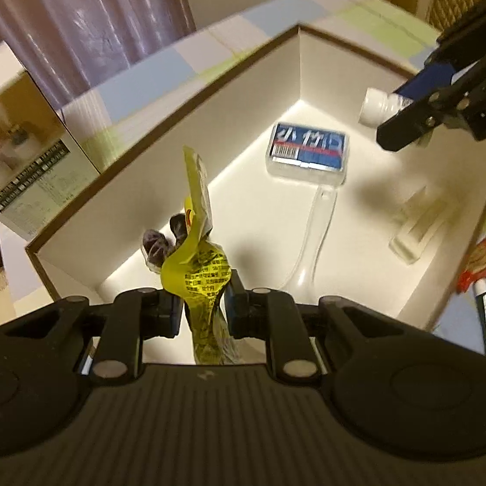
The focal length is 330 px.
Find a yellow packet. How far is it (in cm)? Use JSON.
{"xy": [195, 273], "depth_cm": 12.6}
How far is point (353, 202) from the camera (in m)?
0.31
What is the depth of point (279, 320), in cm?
8.2
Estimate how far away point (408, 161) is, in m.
0.31
